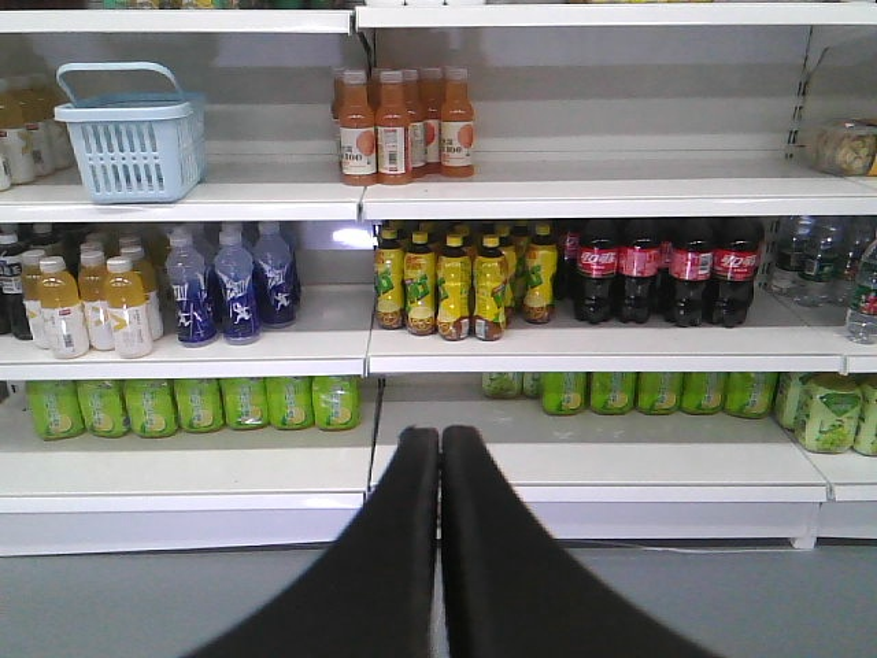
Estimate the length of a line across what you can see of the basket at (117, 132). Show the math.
Physical size: about 22.9 cm
Opposite edges: (70, 134), (203, 130)
Apparent size = sqrt((203 - 70)^2 + (134 - 130)^2) = 133 px
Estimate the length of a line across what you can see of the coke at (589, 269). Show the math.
Physical size: about 7.4 cm
Opposite edges: (576, 268), (614, 272)
Apparent size = sqrt((614 - 576)^2 + (272 - 268)^2) = 38 px
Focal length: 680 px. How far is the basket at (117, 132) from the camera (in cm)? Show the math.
Distance = focal length * physical size / apparent size = 680 * 22.9 / 133 = 117.1 cm
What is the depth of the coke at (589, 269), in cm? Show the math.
Distance = focal length * physical size / apparent size = 680 * 7.4 / 38 = 132.4 cm
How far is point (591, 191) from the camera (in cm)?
119.6
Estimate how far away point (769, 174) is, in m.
1.290
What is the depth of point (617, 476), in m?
1.335
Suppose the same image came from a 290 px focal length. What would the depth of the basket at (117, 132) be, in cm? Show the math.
Distance = focal length * physical size / apparent size = 290 * 22.9 / 133 = 49.9 cm
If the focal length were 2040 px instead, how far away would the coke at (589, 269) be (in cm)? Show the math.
Distance = focal length * physical size / apparent size = 2040 * 7.4 / 38 = 397.3 cm
